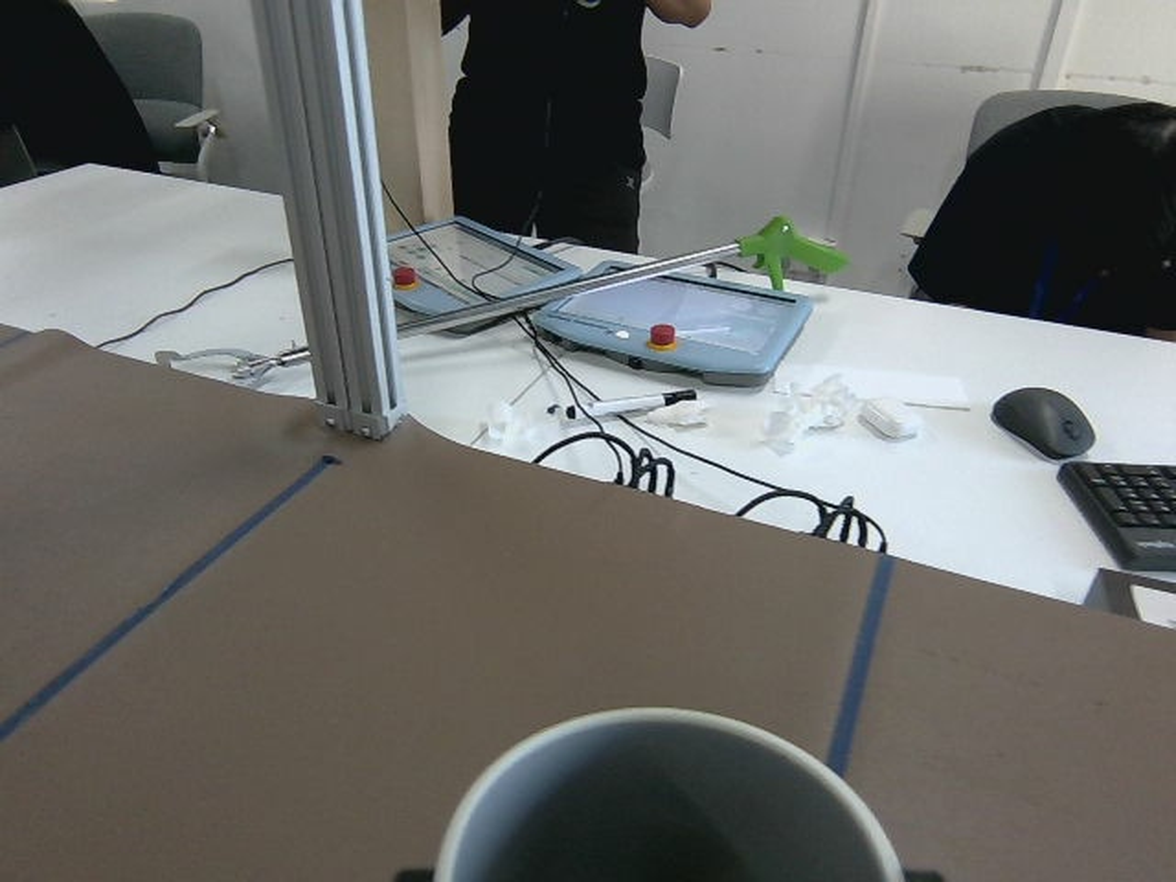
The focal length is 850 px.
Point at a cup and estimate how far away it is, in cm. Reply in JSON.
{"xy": [634, 794], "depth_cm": 16.7}
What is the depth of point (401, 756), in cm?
42.8
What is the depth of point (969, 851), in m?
0.39
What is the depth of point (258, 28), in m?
0.51
